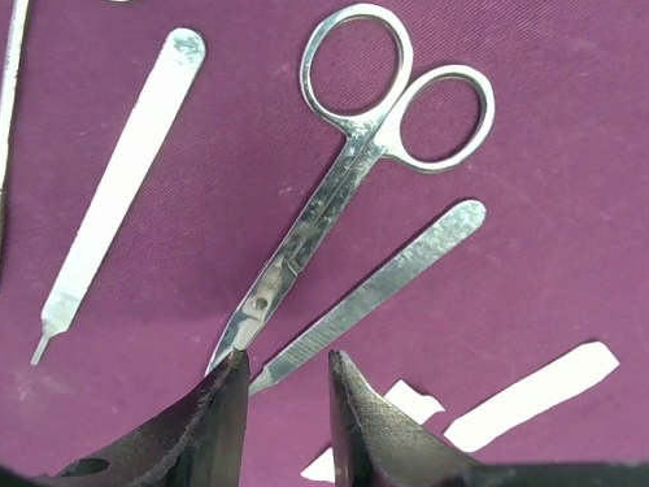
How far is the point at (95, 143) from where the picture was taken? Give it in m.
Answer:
0.129 m
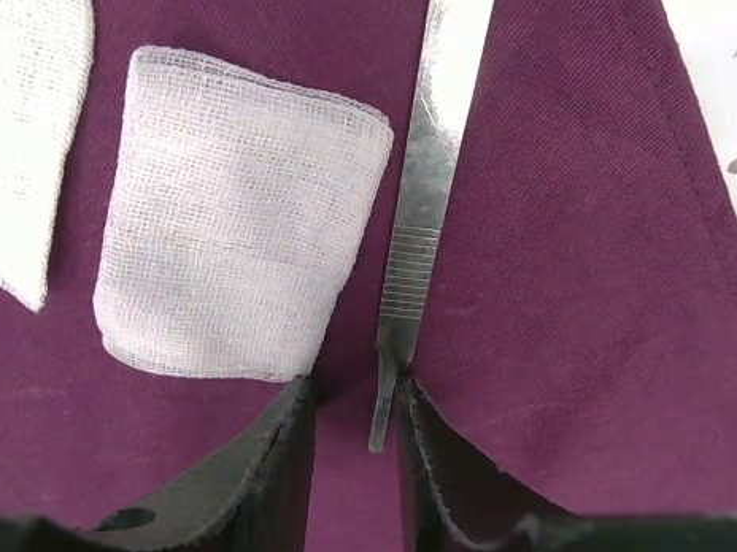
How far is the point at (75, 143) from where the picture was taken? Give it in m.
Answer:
0.118 m
